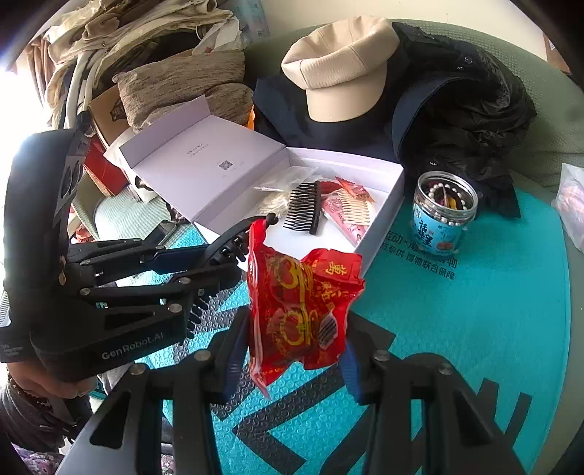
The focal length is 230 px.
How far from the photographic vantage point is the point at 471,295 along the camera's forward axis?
0.636 ft

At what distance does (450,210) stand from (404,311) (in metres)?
0.115

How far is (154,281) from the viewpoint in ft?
1.068

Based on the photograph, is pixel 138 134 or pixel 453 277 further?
pixel 138 134

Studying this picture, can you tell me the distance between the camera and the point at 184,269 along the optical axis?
16.4 centimetres

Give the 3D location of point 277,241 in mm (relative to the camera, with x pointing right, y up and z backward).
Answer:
(-19, 15, -315)

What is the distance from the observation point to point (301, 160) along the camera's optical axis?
1.284 feet

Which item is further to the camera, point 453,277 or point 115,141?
point 115,141

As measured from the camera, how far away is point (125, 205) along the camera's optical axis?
2.059ft

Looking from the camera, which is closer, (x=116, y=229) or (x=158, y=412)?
(x=158, y=412)

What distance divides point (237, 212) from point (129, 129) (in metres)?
0.456

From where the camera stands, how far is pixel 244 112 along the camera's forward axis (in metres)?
0.494

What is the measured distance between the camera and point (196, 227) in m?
0.309

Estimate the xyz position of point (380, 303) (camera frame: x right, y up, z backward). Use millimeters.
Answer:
(96, -55, -224)

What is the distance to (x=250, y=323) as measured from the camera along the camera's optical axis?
104mm

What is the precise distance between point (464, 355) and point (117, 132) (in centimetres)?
85.1

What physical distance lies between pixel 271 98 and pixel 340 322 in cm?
39.5
